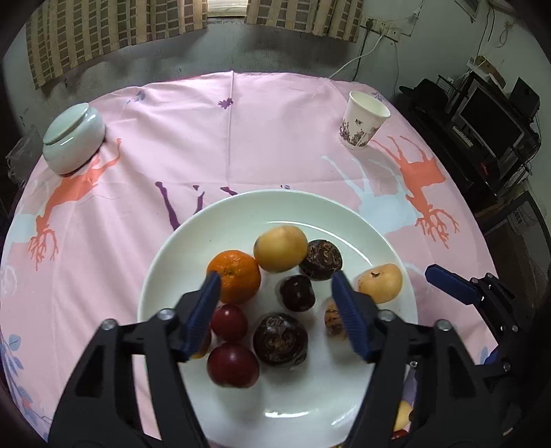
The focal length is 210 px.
The actual distance between the spot at <252, 272> and the spot at <257, 196> is close to 8.1 cm.
The z-distance from the camera to the spot at <141, 161> is 25.1 cm.
Between the spot at <141, 161> and the spot at <101, 281>, the distance is 17.3 cm.
From the look of it, the spot at <252, 272> is 16.2 cm from the camera.
The spot at <429, 188> lies at roughly 29.1 cm from the camera.
The distance of the spot at <108, 280> from the spot at <123, 321> is about 4.9 cm.
From the look of it, the spot at <123, 321> is 15.2 cm from the camera.
